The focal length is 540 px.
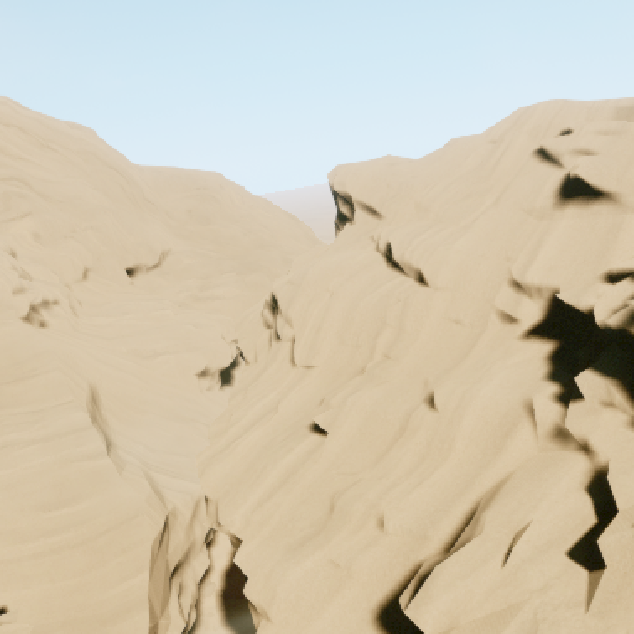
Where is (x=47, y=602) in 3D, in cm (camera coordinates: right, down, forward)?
(-771, 835, 1613)

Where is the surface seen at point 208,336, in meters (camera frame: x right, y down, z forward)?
(-5.94, 1.23, 31.83)

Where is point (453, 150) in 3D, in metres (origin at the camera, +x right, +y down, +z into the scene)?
(3.48, -4.14, 13.60)

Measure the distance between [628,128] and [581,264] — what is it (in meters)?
2.62

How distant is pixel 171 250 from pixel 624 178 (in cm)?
3632

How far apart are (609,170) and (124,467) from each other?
746 inches

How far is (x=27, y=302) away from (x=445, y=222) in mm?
21451

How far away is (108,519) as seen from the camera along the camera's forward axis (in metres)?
18.3

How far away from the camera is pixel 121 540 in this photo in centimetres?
1789

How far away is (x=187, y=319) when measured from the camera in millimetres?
33086

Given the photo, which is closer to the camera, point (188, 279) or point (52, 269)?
point (52, 269)

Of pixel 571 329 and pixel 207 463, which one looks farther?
pixel 207 463

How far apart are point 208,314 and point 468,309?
91.2 feet

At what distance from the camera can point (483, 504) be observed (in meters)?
5.56

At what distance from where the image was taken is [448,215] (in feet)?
35.8

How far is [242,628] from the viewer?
22.4 metres

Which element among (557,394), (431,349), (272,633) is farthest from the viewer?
(431,349)

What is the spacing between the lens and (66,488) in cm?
1883

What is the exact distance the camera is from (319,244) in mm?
57458

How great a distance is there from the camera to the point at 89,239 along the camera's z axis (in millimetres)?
35052

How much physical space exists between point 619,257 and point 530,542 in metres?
4.66

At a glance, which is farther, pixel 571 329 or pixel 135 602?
pixel 135 602

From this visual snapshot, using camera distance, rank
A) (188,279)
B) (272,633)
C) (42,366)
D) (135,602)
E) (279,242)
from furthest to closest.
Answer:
(279,242) → (188,279) → (42,366) → (135,602) → (272,633)
